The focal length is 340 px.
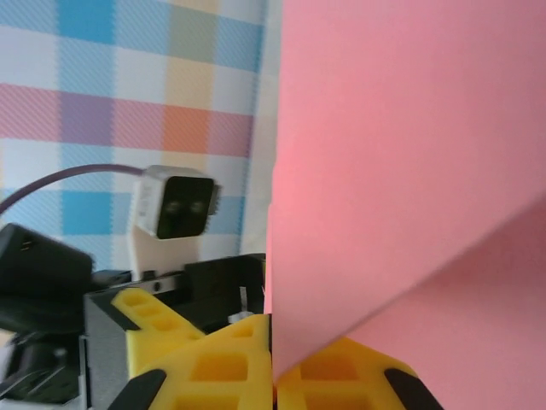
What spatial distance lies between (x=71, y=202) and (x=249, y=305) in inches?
19.21

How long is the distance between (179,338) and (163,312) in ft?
0.07

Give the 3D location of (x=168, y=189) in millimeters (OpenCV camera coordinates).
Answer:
(-60, -10, 200)

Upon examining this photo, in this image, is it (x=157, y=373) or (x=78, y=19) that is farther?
(x=78, y=19)

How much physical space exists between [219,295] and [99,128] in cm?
47.4

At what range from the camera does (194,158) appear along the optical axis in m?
0.65

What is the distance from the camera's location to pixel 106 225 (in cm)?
62.6

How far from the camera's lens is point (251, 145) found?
2.122 feet

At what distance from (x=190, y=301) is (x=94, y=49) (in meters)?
0.51

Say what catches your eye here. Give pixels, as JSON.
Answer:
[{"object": "pink sheet", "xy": [409, 163]}]

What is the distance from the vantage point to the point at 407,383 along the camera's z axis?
0.06 meters

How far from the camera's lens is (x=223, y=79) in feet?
2.08

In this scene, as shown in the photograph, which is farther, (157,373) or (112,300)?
(112,300)

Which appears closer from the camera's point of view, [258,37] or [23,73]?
[23,73]

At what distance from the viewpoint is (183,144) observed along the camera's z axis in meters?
0.64

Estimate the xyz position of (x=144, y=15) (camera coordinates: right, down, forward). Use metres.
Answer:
(-0.209, -0.320, 0.558)

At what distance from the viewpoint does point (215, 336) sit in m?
0.08

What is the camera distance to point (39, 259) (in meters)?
0.21
